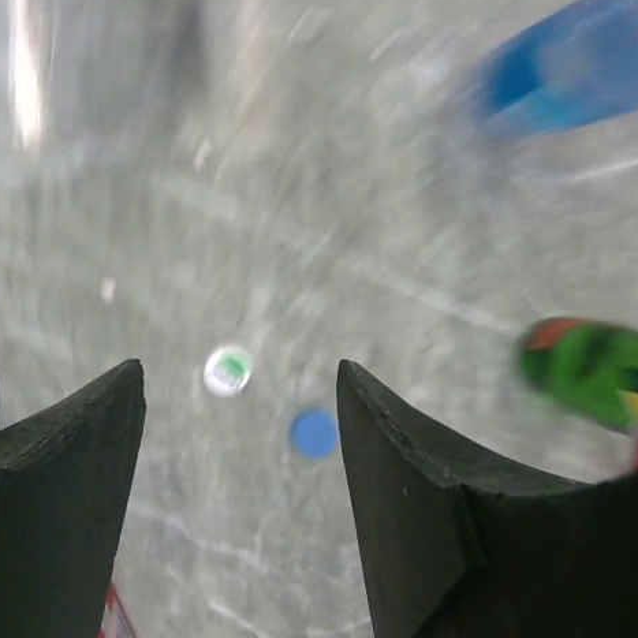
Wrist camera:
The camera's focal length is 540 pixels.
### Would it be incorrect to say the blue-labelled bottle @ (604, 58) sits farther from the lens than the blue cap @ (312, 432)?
yes

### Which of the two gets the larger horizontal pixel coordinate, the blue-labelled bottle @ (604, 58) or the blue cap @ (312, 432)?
the blue-labelled bottle

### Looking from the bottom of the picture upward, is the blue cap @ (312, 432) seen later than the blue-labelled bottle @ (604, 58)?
no

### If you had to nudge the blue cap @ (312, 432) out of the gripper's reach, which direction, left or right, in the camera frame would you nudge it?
right

